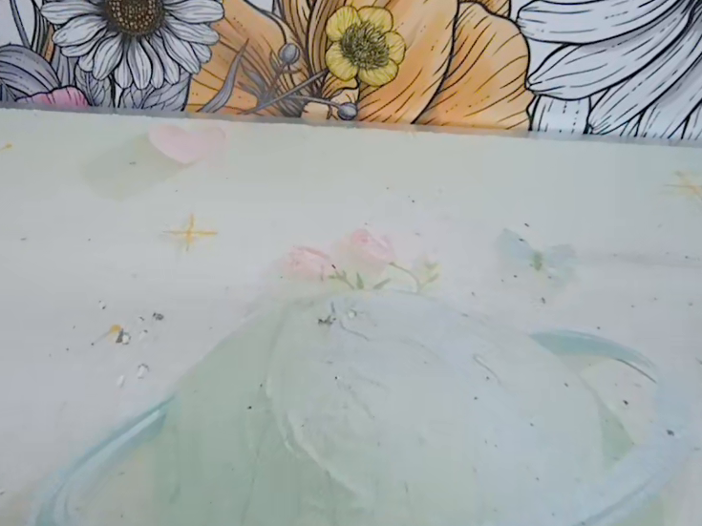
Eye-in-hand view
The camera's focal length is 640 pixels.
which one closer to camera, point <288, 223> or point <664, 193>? point <288, 223>
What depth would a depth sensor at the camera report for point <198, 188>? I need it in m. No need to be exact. 0.39 m
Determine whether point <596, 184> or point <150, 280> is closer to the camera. point <150, 280>
